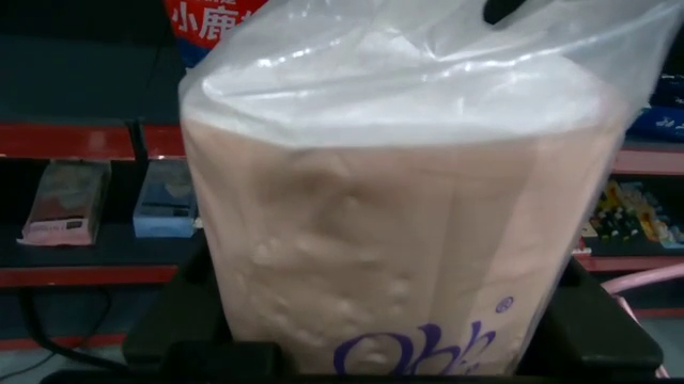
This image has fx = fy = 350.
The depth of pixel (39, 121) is 36 cm.
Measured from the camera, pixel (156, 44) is 45 cm away.
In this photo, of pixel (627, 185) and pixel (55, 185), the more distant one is pixel (627, 185).
